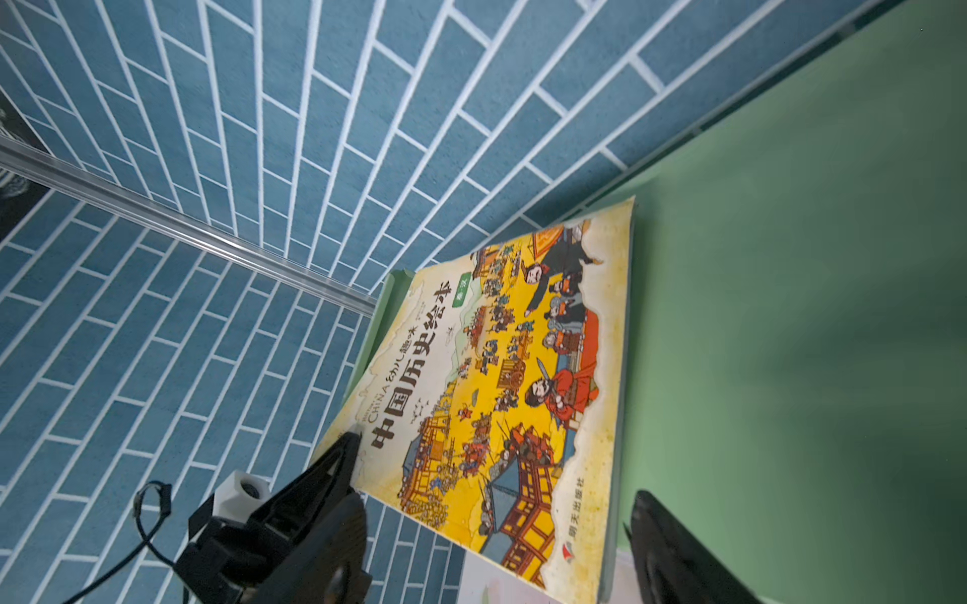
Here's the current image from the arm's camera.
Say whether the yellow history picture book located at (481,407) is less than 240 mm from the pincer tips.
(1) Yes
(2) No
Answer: 1
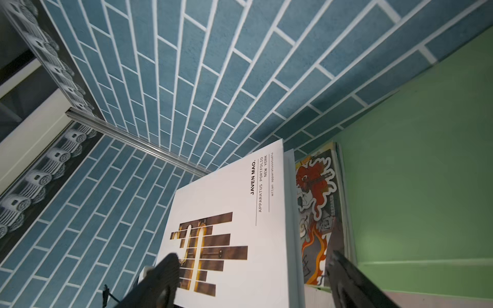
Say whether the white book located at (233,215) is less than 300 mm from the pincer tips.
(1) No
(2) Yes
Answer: 2
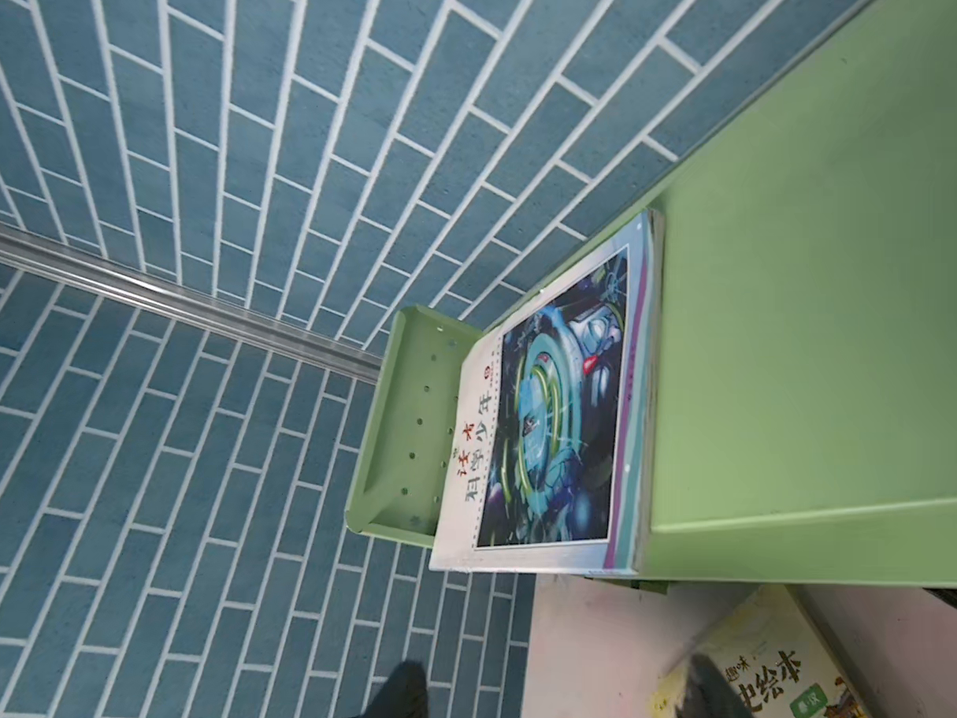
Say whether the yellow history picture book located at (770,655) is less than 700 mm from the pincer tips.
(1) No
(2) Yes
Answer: 2
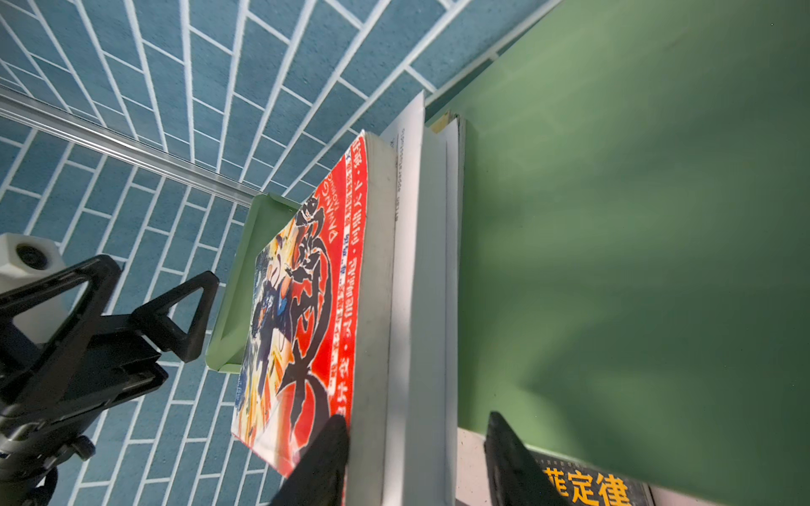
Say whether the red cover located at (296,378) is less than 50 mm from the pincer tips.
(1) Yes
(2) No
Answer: 2
